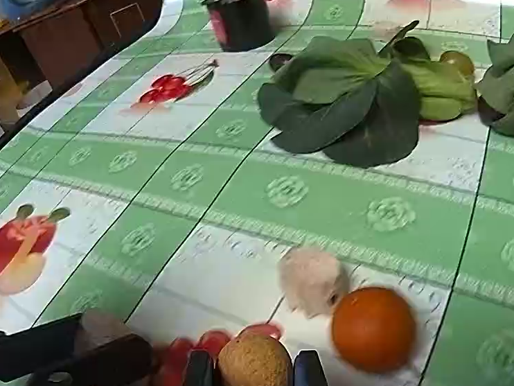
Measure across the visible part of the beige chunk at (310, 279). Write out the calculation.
Physical span ≈ 2.7 cm
Edges: (290, 306), (331, 253)
Span in the image = √((331 − 290)² + (306 − 253)²) = 67 px
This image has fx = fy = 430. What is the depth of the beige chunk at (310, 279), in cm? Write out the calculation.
Depth = focal length × physical span ÷ span in the image = 430 × 2.7 ÷ 67 = 17.3 cm
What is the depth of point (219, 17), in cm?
35.6
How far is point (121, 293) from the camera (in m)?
0.218
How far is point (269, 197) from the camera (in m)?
0.232
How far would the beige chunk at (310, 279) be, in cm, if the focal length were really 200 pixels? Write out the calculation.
Depth = focal length × physical span ÷ span in the image = 200 × 2.7 ÷ 67 = 8.1 cm
